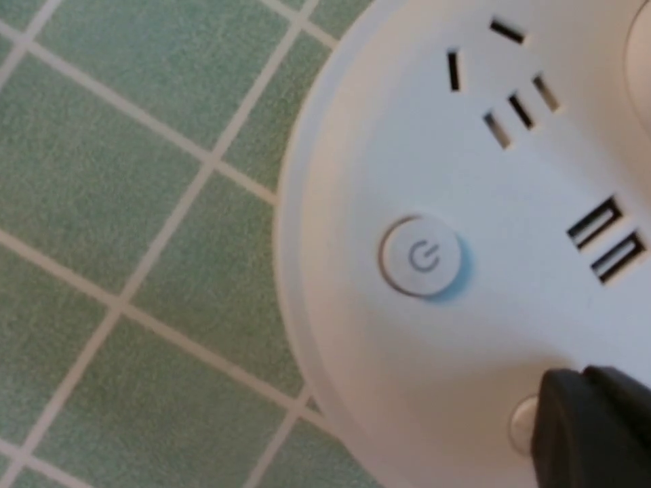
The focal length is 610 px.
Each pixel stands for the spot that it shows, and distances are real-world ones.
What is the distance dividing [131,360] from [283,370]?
0.113 feet

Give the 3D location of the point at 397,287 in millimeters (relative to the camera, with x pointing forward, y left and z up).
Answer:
(114, -14, -8)

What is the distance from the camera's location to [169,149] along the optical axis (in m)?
0.141

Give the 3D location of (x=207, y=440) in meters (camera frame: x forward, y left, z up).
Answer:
(0.142, 0.027, -0.045)

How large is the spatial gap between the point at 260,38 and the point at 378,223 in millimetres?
58

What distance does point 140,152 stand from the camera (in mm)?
140

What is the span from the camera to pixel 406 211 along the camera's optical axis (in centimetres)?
11.5

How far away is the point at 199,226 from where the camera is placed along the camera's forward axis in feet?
0.465

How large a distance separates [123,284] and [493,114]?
0.287 ft

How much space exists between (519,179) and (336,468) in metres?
0.080

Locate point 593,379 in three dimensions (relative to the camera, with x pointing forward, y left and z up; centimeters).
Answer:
(11.1, -4.9, -2.5)

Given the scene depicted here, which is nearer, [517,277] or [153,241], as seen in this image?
[517,277]

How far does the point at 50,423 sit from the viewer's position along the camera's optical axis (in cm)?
13.8

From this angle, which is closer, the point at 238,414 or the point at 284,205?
the point at 284,205

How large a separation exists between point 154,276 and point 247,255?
0.021 m

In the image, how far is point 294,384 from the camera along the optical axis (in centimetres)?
14.5

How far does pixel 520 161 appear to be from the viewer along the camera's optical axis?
0.119 meters

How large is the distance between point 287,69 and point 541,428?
3.75 inches

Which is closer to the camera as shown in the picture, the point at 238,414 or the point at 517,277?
the point at 517,277

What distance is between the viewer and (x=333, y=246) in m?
0.115

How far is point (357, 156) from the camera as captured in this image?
0.379 feet
